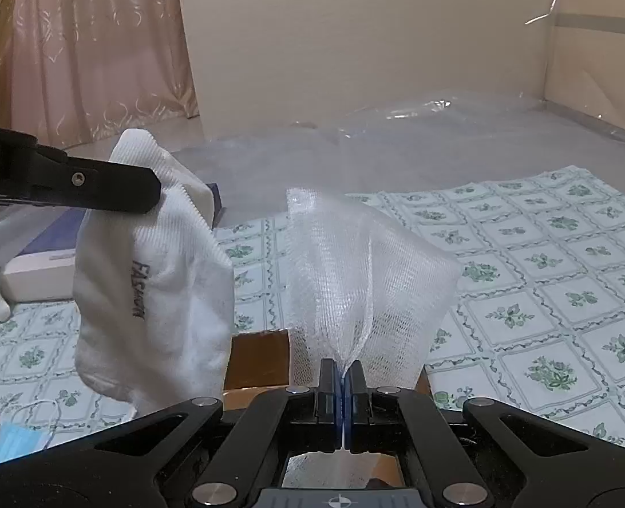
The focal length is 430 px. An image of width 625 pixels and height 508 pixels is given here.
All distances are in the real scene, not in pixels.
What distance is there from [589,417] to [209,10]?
4.539 feet

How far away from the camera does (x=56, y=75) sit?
1841 millimetres

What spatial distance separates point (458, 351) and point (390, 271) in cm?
26.9

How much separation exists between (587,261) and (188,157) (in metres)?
1.057

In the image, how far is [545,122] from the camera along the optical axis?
108.5 cm

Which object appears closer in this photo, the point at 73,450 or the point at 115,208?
the point at 73,450

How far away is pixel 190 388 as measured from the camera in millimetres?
172

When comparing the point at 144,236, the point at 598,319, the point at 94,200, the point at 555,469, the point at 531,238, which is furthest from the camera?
the point at 531,238

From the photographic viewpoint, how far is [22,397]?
42.0cm

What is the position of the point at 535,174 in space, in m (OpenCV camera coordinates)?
(0.440, -0.160, 0.759)

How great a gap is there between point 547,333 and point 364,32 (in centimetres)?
116.8

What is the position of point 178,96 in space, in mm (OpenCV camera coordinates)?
(-675, -783, 1965)

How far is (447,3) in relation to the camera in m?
1.207

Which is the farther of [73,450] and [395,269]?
[395,269]

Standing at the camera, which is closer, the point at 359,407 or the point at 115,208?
the point at 359,407

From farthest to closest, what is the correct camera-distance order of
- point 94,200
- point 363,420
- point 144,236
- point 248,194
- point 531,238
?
point 248,194
point 531,238
point 144,236
point 94,200
point 363,420

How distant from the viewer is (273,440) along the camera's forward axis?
0.083m

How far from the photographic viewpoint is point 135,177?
15.8cm

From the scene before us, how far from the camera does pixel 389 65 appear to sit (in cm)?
129.5

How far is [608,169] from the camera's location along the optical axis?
0.741 metres

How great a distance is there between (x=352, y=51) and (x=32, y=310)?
3.808 ft

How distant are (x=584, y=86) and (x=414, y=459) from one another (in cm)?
148.9

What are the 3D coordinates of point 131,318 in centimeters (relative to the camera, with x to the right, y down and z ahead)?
(-7.7, 2.6, 16.8)
